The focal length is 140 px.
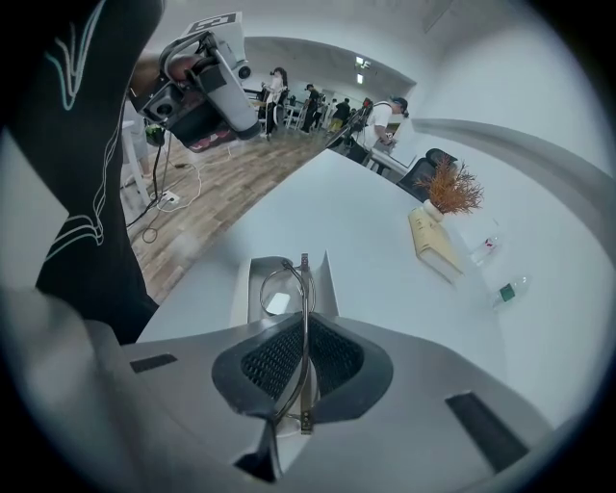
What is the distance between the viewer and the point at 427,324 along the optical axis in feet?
0.624

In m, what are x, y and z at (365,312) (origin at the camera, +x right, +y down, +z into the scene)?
(0.075, 0.092, 0.177)

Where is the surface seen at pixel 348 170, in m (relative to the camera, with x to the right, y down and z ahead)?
(0.158, -0.288, 0.530)

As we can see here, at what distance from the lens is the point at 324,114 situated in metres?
3.619

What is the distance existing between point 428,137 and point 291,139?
3098 mm

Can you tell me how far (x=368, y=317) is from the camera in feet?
0.570

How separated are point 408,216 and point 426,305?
33.1 centimetres

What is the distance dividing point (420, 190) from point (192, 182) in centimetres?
227.3

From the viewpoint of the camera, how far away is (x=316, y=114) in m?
3.664

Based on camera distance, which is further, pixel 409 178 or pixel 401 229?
pixel 409 178

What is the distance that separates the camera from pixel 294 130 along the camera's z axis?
4.111 m

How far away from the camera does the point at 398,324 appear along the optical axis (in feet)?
0.583

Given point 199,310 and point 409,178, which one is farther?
point 409,178

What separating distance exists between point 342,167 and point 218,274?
1.867 feet

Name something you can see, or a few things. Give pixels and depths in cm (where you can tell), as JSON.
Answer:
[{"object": "white table", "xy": [385, 222], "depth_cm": 35.2}, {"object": "open white glasses case", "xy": [243, 288]}, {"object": "tan box", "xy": [429, 245], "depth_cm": 28.3}, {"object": "thin wire-framed glasses", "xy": [304, 288]}, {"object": "small bottle", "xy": [510, 288]}]

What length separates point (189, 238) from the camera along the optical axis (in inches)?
36.35

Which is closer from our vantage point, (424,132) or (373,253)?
(373,253)

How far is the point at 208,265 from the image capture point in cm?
15.1
